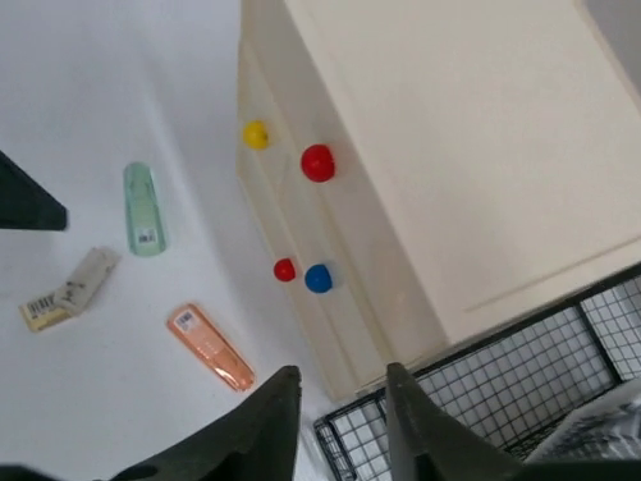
Which way to the blue knob @ [316, 278] from the tool tip, left or right? Reply in plain English.
It's left for the blue knob @ [316, 278].
How far should the end effector advance along its axis to be level with the red knob @ [316, 159]? Reply in plain English.
About 13.9 cm, forward only.
Could you work out how far sideways the hand has to go to line up with the yellow knob @ [253, 134]? Reply in plain English.
Close to 6.6 cm left.
